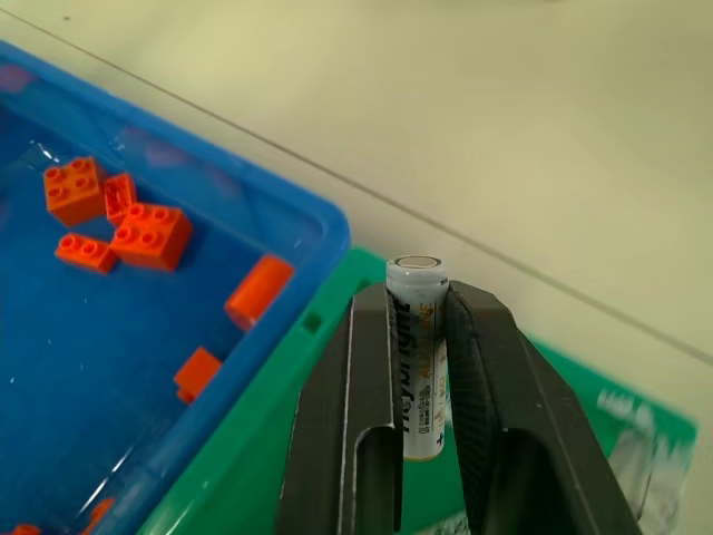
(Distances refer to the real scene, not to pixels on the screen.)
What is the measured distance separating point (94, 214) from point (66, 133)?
0.256ft

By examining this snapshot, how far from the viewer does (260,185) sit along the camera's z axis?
0.651 ft

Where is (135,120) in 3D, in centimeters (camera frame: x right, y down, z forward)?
(-11.1, -7.5, 22.4)

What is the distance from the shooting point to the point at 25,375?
0.220 metres

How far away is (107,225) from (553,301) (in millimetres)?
258

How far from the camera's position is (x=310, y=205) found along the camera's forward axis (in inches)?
7.64

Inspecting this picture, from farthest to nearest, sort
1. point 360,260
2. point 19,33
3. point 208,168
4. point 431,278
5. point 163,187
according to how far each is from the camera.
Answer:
point 19,33 → point 163,187 → point 208,168 → point 360,260 → point 431,278

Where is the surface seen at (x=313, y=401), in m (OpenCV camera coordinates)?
(-0.005, 0.019, 0.062)

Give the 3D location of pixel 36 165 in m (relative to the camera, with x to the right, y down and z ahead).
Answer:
(-0.211, -0.068, 0.291)

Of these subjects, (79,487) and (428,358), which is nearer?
(428,358)

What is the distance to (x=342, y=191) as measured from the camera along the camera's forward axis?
10.40 inches

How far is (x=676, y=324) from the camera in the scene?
213 millimetres

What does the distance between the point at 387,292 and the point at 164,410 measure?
16.1 centimetres

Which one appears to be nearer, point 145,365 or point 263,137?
point 145,365

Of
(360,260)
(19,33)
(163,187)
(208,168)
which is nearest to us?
(360,260)

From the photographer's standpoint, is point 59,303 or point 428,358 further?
point 59,303

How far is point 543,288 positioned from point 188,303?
0.185 metres

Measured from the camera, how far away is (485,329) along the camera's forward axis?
7.2 cm

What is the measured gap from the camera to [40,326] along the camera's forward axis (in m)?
0.232

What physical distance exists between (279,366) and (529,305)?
138mm

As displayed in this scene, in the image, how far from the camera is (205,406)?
0.152 meters

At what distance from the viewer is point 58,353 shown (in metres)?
0.224

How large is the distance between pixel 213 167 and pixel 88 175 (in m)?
0.112
